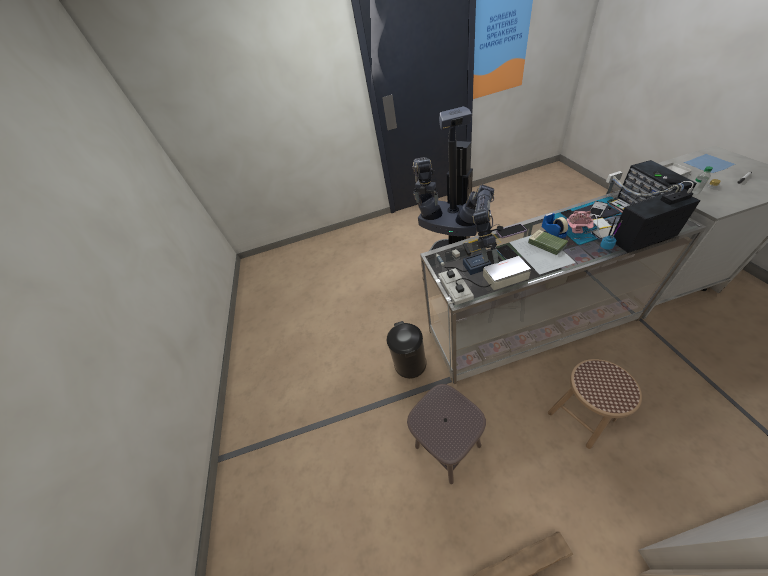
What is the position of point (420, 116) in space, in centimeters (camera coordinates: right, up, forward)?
(36.9, 173.3, 307.2)

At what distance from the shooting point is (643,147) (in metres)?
2.830

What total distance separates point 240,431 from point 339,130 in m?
2.773

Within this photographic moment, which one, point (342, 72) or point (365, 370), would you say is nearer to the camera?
point (365, 370)

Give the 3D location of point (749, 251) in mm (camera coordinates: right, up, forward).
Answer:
(2376, 237, 1975)

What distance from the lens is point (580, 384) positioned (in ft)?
5.229

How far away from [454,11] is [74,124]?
2.891 metres

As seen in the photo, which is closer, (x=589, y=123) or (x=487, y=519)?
(x=487, y=519)

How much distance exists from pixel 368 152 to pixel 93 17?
2.193 m

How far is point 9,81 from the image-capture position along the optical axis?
148.5 cm

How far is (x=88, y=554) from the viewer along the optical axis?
1185 mm

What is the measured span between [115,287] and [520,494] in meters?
2.546

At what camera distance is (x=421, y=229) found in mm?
3435

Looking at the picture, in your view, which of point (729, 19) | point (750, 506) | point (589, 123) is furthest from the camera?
point (589, 123)

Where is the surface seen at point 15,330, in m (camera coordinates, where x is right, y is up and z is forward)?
(-1.434, -0.165, 1.183)

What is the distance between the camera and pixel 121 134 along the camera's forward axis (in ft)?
7.234

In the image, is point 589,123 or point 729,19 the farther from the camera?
point 589,123

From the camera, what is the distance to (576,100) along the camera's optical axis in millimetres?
3373

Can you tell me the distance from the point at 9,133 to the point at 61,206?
0.343m

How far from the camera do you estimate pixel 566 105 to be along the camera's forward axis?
3.422 metres

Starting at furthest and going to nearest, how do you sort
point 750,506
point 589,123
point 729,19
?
point 589,123 → point 729,19 → point 750,506

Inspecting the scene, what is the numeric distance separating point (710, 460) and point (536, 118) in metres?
3.365

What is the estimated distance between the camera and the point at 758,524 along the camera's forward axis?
1.028 meters
